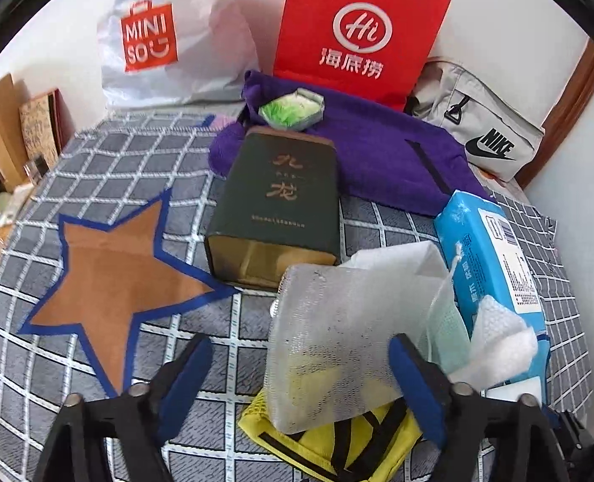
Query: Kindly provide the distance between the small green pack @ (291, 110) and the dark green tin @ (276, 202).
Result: It comes to 20 centimetres.
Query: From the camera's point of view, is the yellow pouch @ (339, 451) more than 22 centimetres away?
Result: nope
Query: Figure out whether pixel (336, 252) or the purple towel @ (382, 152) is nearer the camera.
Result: It's pixel (336, 252).
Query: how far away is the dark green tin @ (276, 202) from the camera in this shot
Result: 16 centimetres.
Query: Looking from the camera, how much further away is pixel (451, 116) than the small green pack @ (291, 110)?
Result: 7 centimetres more distance.
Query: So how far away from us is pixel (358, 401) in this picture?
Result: About 12 centimetres from the camera.
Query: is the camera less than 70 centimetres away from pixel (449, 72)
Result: yep
